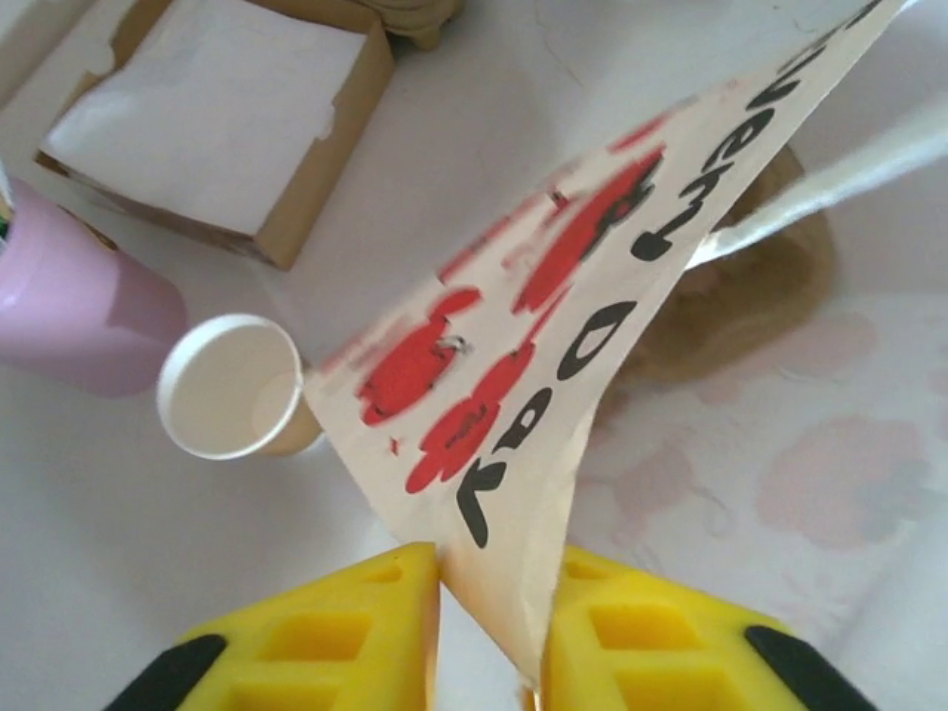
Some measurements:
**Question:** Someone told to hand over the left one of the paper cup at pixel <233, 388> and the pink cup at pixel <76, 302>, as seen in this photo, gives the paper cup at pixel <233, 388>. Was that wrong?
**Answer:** yes

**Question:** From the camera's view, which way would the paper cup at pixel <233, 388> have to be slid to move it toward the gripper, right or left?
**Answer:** right

